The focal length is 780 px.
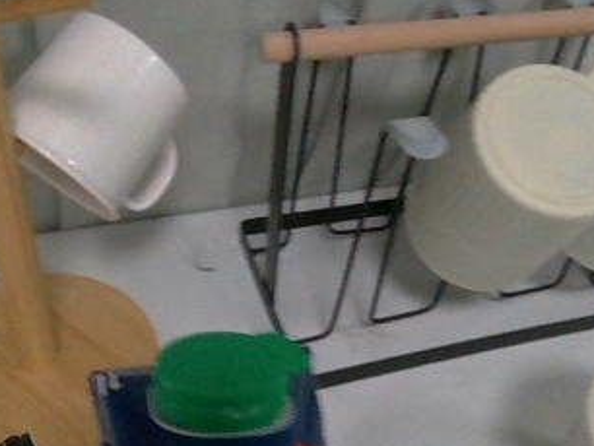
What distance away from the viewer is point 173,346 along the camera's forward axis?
0.18m

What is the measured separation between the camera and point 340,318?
1.483 feet

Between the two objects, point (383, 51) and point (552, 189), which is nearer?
point (552, 189)

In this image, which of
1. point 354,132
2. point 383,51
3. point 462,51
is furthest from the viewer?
point 354,132

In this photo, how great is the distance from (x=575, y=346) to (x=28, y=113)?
1.093ft

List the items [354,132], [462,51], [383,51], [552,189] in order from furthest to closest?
[354,132]
[462,51]
[383,51]
[552,189]

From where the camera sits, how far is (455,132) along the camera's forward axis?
350 mm

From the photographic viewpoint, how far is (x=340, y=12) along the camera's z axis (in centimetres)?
41.0

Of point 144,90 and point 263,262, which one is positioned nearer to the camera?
point 144,90

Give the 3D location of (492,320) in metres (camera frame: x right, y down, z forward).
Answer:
(0.117, 0.059, 0.465)

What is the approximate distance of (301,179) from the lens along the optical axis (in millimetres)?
499

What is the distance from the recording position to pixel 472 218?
350mm

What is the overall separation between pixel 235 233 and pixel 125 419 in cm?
33.4

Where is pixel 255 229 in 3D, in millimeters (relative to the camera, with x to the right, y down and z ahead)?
(-27, 5, 498)

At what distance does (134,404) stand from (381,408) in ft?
0.85

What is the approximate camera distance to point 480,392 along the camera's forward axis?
1.401 ft

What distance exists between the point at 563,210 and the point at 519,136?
3.6cm

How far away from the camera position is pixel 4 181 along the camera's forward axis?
1.008 feet

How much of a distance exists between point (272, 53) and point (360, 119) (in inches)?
5.20

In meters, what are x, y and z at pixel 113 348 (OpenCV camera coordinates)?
(-0.098, 0.067, 0.407)

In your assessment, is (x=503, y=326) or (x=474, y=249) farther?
(x=503, y=326)

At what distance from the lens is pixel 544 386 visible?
43.5cm

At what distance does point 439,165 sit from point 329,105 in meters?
0.10
